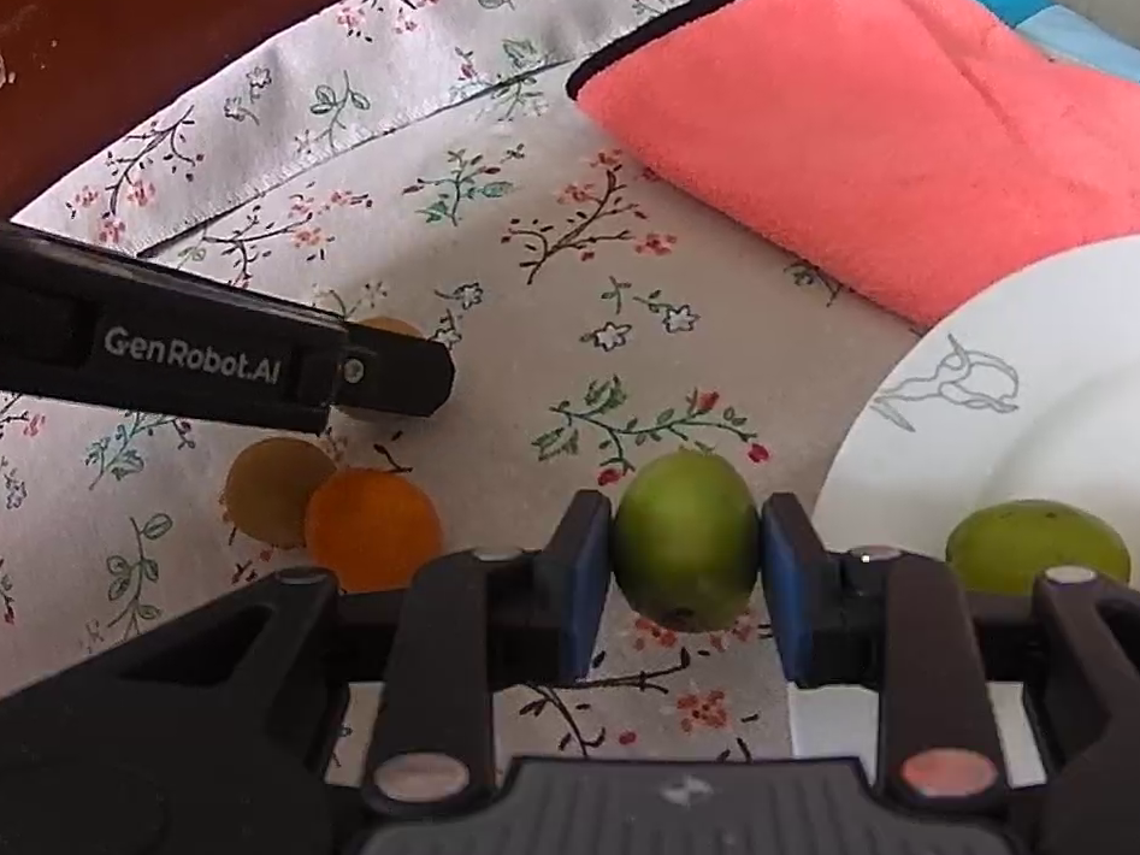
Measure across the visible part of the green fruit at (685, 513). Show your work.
Actual size ~ 2.8 cm
Edge pixels: (685, 449), (685, 630)
Size in pixels = 630 - 449 = 181 px
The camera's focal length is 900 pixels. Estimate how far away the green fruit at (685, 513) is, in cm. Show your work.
Depth = focal length * actual size / size in pixels = 900 * 2.8 / 181 = 13.9 cm
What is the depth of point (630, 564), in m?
0.129
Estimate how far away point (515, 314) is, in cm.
24.9
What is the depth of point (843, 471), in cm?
18.2
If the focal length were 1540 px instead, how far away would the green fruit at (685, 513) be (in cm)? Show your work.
Depth = focal length * actual size / size in pixels = 1540 * 2.8 / 181 = 23.8 cm
